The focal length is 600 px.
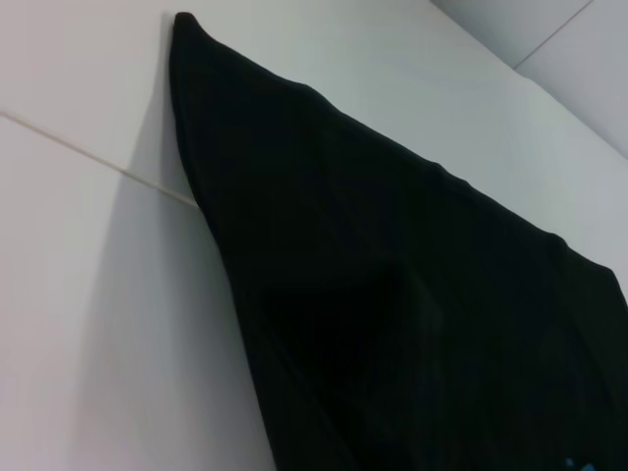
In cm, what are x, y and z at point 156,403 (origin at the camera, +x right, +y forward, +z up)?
(-6.0, 23.9, -6.5)

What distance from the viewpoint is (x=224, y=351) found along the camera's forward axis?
0.27 meters

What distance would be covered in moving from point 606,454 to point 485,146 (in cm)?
32.7

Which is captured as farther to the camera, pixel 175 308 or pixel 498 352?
pixel 498 352

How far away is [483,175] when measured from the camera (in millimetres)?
590

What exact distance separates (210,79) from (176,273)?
0.15m

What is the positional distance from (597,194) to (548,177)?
13.2 cm

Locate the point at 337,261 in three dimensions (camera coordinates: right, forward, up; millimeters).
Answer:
(18, 353, -13)

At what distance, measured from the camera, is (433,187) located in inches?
19.24

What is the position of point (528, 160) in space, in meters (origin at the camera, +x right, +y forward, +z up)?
(0.258, 0.702, 0.092)

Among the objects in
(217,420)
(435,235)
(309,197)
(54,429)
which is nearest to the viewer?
(54,429)

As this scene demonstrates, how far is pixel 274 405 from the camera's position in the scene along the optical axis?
0.882 ft

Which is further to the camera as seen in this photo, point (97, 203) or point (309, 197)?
point (309, 197)

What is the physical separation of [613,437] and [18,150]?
0.45 m

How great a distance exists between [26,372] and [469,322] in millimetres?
290

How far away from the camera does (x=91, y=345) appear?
23.5cm

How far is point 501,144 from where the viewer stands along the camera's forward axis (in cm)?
67.6

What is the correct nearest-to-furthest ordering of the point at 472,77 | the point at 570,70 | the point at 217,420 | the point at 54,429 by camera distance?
the point at 54,429
the point at 217,420
the point at 472,77
the point at 570,70

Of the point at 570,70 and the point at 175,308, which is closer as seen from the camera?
the point at 175,308

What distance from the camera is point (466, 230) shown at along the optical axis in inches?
19.16

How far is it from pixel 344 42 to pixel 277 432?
0.40 meters

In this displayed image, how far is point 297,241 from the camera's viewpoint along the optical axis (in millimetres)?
341

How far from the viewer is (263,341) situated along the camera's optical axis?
0.933 feet
